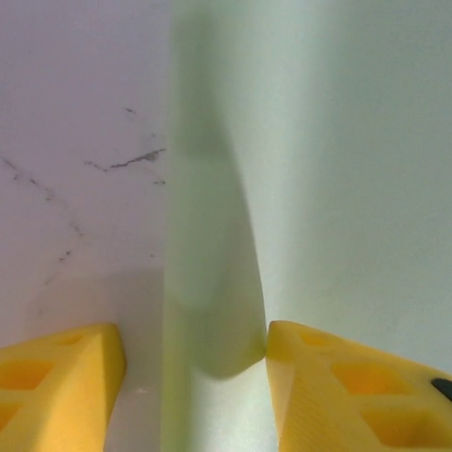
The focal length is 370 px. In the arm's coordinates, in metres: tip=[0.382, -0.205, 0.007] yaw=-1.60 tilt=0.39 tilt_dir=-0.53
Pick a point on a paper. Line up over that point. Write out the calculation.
Paper: pixel (330, 137)
Where the gripper would land: (190, 339)
Error right in the picture ≈ 0.034 m
Error up in the picture ≈ 0.051 m
Picture right, in the arm's axes = (cos(yaw), sin(yaw)) = (cos(-1.60), sin(-1.60)) = (-0.029, -1.000)
Picture up, in the arm's axes = (-sin(yaw), cos(yaw)) = (1.000, -0.029)
Move = error right × picture right + error up × picture up = 0.034 × (-0.029, -1.000) + 0.051 × (1.000, -0.029) = (0.050, -0.035) m
Target = tip + move = (0.382, -0.205) + (0.050, -0.035) = (0.432, -0.240) m
Distance to move = √(0.050² + (-0.035)²) = 0.061 m
Lined up before the move (within 0.02 m)? 0.061 ≥ 0.02, so no
